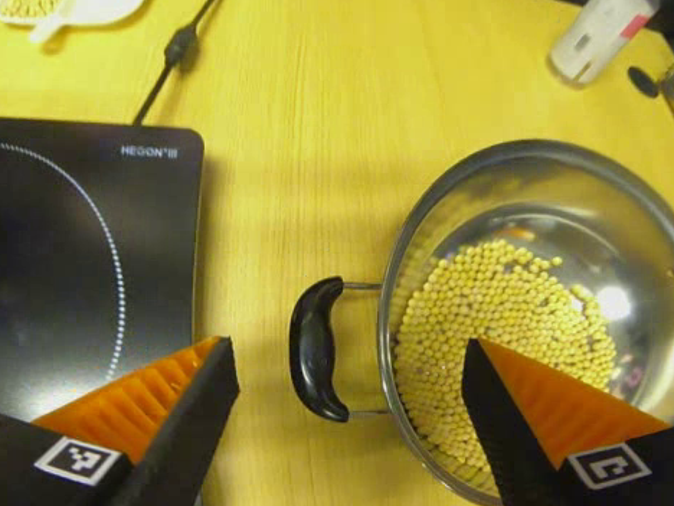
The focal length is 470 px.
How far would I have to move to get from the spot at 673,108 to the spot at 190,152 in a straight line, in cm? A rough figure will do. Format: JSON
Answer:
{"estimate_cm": 56}
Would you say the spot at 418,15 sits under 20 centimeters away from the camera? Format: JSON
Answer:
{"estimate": false}
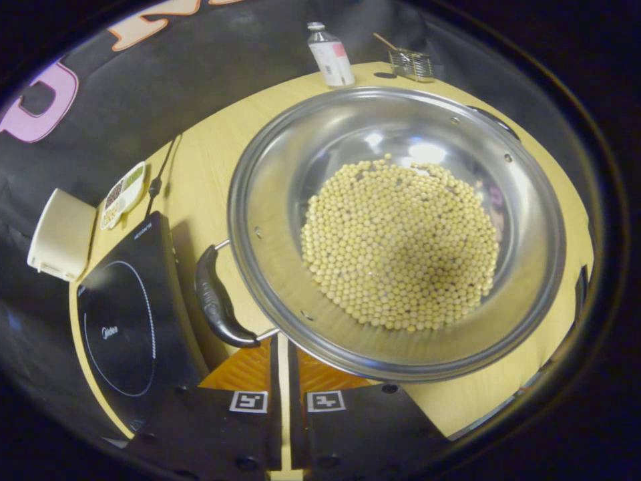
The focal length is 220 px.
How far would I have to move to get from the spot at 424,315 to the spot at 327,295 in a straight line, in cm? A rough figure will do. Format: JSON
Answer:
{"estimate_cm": 9}
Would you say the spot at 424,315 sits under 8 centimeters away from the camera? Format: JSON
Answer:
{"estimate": false}
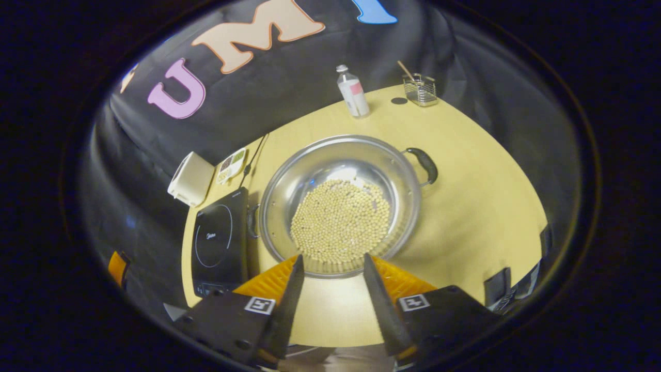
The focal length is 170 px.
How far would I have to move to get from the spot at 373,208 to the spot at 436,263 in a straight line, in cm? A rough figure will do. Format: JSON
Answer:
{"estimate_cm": 16}
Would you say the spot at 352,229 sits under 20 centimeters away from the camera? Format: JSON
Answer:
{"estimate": false}
